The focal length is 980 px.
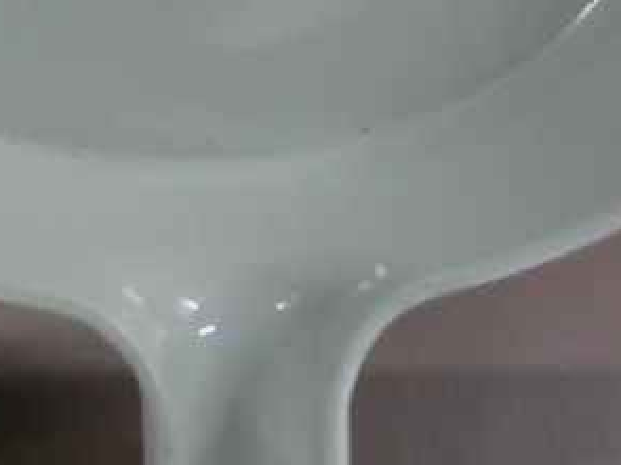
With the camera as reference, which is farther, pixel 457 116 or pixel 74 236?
pixel 457 116

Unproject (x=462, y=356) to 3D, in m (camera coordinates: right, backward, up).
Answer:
(0.035, -0.235, -0.029)

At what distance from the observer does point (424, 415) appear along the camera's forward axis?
0.24 meters

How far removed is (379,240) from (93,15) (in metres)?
0.08

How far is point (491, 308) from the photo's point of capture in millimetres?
234

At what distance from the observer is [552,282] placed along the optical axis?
236 mm

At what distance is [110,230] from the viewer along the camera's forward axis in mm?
170

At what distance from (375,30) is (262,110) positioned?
0.03 meters

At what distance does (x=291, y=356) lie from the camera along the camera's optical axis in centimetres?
15.2

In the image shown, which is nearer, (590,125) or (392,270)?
(392,270)

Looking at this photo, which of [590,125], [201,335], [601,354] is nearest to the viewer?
[201,335]

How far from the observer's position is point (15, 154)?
19.3 cm

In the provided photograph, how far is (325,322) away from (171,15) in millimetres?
81

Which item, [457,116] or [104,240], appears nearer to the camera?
[104,240]

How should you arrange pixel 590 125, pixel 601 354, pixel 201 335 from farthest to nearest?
pixel 601 354
pixel 590 125
pixel 201 335

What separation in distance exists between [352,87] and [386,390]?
2.84 inches

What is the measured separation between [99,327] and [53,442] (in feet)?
0.26

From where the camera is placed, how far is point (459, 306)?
0.23 metres

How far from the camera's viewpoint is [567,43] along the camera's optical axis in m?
0.21

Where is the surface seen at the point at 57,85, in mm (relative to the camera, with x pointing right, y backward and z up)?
(-52, -199, 31)

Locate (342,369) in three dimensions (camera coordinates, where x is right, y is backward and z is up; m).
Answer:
(0.005, -0.152, -0.021)

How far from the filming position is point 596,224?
0.555 feet

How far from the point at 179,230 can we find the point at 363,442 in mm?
90
